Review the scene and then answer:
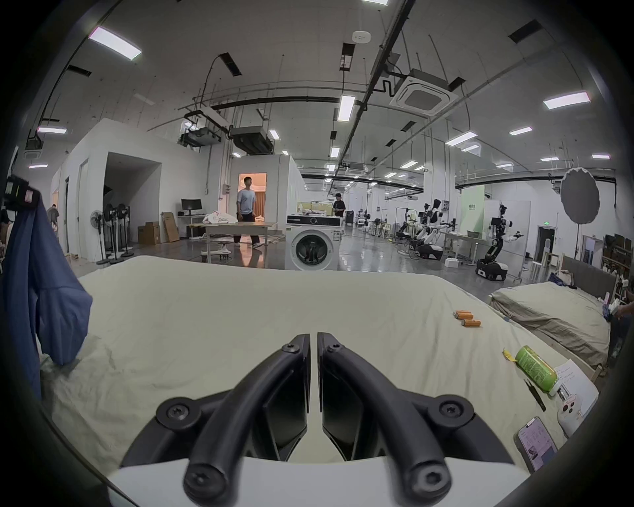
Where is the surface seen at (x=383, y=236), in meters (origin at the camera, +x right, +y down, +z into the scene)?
(2.763, -0.743, 7.460)

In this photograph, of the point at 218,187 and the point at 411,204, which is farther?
the point at 411,204

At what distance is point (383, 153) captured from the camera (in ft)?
25.945

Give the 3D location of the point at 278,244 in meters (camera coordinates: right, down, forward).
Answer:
(-1.114, -0.268, 5.313)

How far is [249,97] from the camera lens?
475.3cm

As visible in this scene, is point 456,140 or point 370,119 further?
point 370,119

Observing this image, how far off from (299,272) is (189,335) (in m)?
0.638

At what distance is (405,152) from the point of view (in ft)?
23.557

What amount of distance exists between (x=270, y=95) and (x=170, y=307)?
23.043 feet

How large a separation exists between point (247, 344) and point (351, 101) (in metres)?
4.524

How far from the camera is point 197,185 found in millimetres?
5586

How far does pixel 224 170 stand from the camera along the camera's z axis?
5962 mm

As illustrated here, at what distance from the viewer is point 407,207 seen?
7.417 metres

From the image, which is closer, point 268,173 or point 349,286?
point 349,286

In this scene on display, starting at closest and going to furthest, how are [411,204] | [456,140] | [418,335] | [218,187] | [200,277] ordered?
[418,335]
[200,277]
[456,140]
[218,187]
[411,204]

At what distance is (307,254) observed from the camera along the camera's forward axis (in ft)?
7.250

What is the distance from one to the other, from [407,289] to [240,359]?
717mm

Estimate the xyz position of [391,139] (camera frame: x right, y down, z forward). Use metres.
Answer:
(3.631, -5.639, 7.673)

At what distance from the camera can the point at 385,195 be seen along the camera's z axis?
7537 mm

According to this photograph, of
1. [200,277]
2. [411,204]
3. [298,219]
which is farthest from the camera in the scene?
[411,204]

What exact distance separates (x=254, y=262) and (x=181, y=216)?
12.818 feet

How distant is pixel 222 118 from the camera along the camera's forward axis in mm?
3743

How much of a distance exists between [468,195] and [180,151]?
29.167 ft
